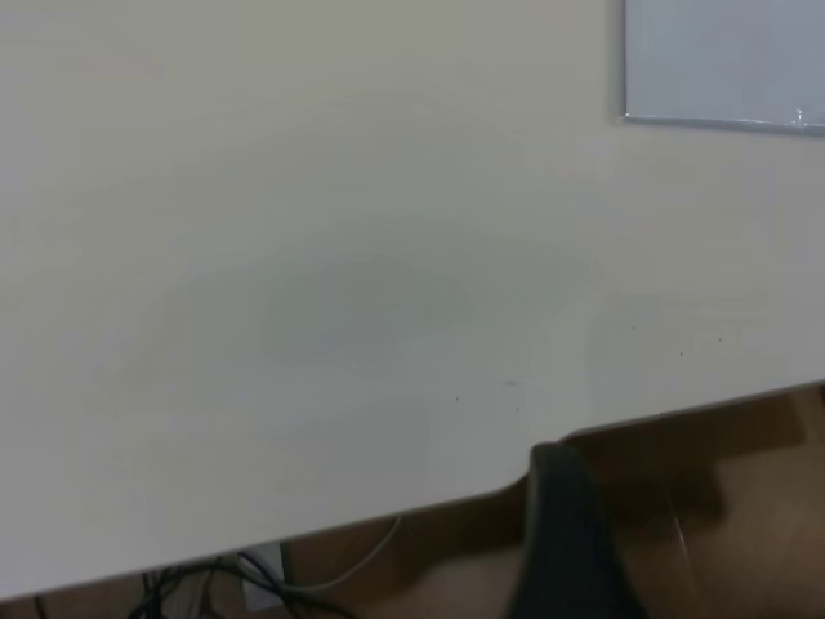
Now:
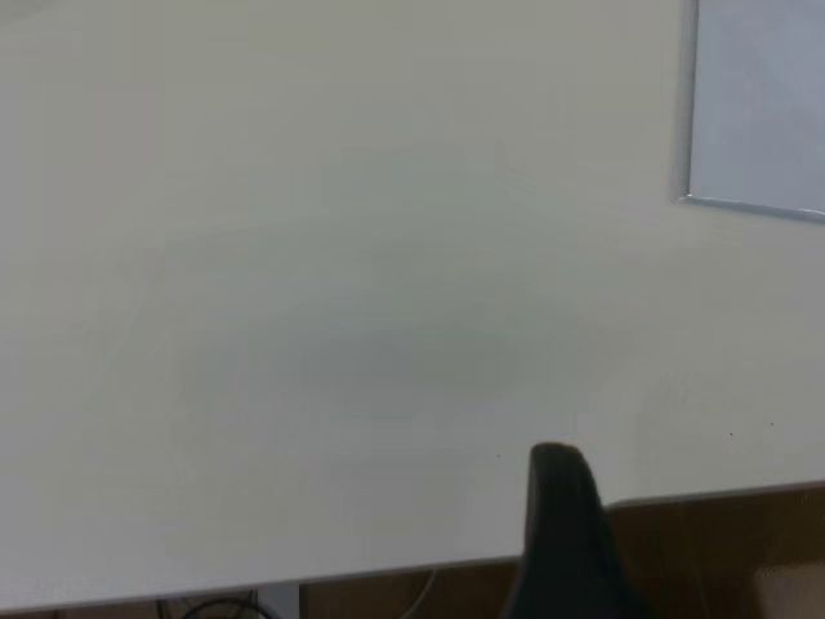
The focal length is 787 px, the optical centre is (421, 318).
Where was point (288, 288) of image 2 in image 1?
[229, 250]
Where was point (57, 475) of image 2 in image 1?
[16, 465]
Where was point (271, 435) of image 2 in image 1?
[230, 402]
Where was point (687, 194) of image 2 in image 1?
[625, 113]
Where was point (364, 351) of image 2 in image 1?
[315, 307]
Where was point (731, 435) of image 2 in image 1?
[682, 353]
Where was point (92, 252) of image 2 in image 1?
[18, 231]
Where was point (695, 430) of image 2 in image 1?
[648, 352]
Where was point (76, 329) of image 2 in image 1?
[14, 314]
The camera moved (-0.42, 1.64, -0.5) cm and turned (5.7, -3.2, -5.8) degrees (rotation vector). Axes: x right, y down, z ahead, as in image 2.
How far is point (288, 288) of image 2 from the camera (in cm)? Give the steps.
In image 1: (229, 250)
Lens distortion: small
With the camera's turn undone = (229, 250) rotated by (-5.7, 3.2, 5.8) degrees = (280, 312)
Disparity in y = 312 - 288 = 24 px
Pixels from centre = 312 - 318 = -6 px
Depth = (focal length * move down - pixels from centre * move ahead) / disparity = (787 * 1.64 - (-6) * (-0.5)) / 24 = (1290.68 - 3) / 24 = 1287.68 / 24 = 53.7 cm
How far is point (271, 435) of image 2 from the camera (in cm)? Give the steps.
In image 1: (230, 402)
Lens distortion: small
With the camera's turn undone = (230, 402) rotated by (-5.7, 3.2, 5.8) degrees = (262, 463)
Disparity in y = 463 - 435 = 28 px
Pixels from centre = 463 - 318 = 145 px
Depth = (focal length * move down - pixels from centre * move ahead) / disparity = (787 * 1.64 - 145 * (-0.5)) / 28 = (1290.68 - (-72.5)) / 28 = 1363.18 / 28 = 48.7 cm
